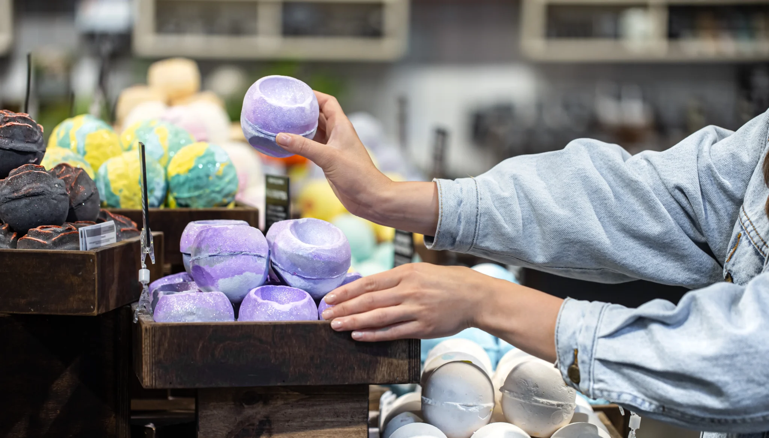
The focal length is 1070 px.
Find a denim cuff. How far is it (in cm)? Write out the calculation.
Location: (578, 339)
Edges: (577, 389), (579, 300)
Size in pixels = √((579 - 577)² + (389 - 300)²) = 89 px
True size ≈ 7.4 cm
Depth = focal length × true size / size in pixels = 1070 × 7.4 / 89 = 89.0 cm
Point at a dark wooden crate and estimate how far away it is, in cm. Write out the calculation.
Location: (265, 355)
Edges: (134, 350), (418, 360)
Size in pixels = √((418 - 134)² + (360 - 350)²) = 284 px
True size ≈ 24.9 cm
Depth = focal length × true size / size in pixels = 1070 × 24.9 / 284 = 93.8 cm
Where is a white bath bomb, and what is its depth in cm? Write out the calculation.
Location: (537, 398)
Edges: (514, 366), (559, 428)
Size in pixels = √((559 - 514)² + (428 - 366)²) = 77 px
True size ≈ 7.6 cm
Depth = focal length × true size / size in pixels = 1070 × 7.6 / 77 = 105.6 cm
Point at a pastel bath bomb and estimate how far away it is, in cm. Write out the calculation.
Location: (278, 112)
Edges: (246, 137), (310, 88)
Size in pixels = √((310 - 246)² + (137 - 88)²) = 81 px
True size ≈ 8.3 cm
Depth = focal length × true size / size in pixels = 1070 × 8.3 / 81 = 109.6 cm
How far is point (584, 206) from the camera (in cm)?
110.7
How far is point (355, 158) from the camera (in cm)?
113.6
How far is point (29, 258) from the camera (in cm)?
95.4
